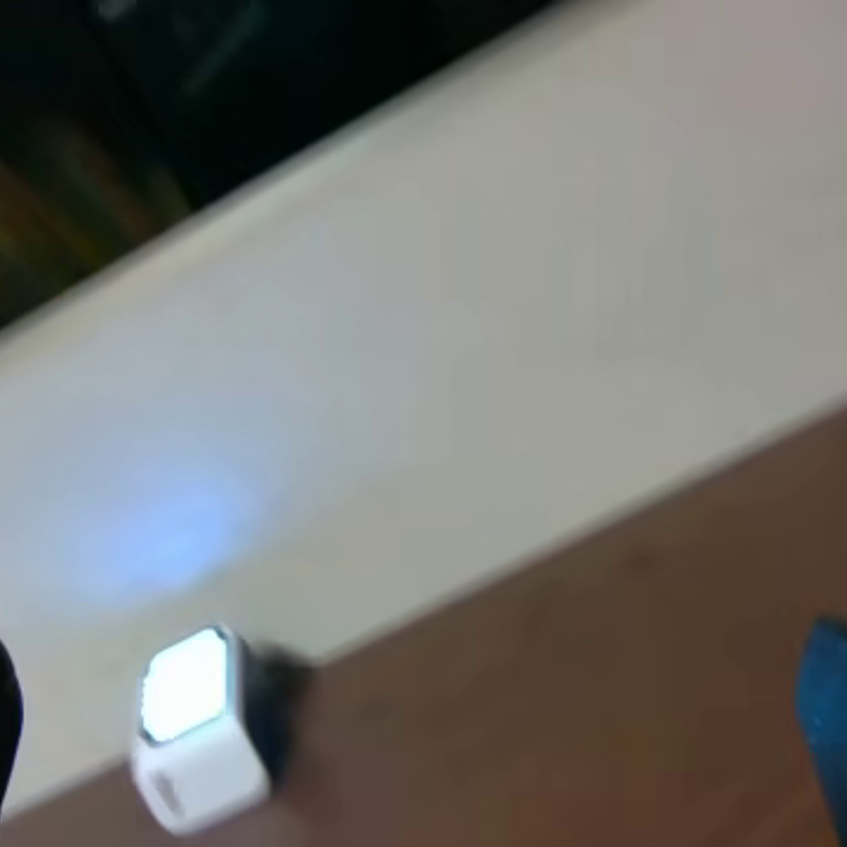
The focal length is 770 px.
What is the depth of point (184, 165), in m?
0.71
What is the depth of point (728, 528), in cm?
54.6
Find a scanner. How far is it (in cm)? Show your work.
Location: (201, 730)
Edge pixels: (137, 712), (291, 756)
Apparent size = √((291 − 137)² + (756 − 712)²) = 160 px
Real size ≈ 11.9 cm
Distance from the camera = focal length × real size / apparent size = 770 × 11.9 / 160 = 57.3 cm
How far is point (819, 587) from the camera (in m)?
0.45
